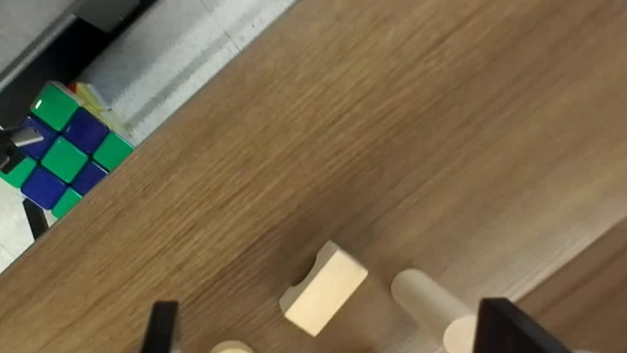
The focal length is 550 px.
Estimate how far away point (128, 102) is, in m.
1.06
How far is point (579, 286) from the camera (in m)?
0.43
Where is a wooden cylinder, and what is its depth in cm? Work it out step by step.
Position in the image: (444, 316)
Endpoints: (421, 328), (454, 295)
Size in pixels = sqrt((454 - 421)^2 + (328 - 295)^2) = 47 px
Actual size: about 3.2 cm
Depth = focal length * actual size / size in pixels = 550 * 3.2 / 47 = 37.4 cm
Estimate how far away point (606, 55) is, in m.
0.38
